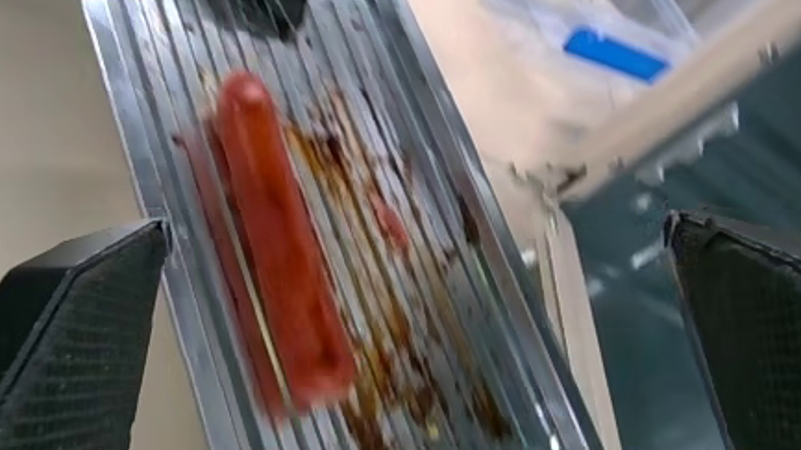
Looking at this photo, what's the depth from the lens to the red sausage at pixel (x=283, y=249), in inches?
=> 8.3 in
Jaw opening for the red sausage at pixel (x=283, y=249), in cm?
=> 2.0 cm
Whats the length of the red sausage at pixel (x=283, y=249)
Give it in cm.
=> 10.1 cm
